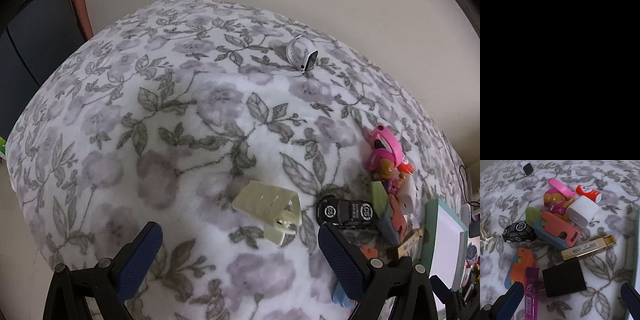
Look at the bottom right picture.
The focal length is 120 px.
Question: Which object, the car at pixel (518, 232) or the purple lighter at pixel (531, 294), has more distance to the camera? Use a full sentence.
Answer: Ranking the car at pixel (518, 232) and the purple lighter at pixel (531, 294) by depth, the farther comes out as the car.

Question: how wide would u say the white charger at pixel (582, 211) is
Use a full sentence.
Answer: Width-wise, the white charger at pixel (582, 211) comes in at 0.041 m.

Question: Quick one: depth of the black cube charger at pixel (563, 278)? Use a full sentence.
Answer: From the look of it, the black cube charger at pixel (563, 278) is 0.141 m from the camera.

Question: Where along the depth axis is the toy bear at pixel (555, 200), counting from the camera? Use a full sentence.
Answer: The toy bear at pixel (555, 200) is at a depth of 0.197 m.

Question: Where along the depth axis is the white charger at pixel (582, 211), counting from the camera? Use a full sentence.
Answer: The distance between the lens and the white charger at pixel (582, 211) is 0.176 m.

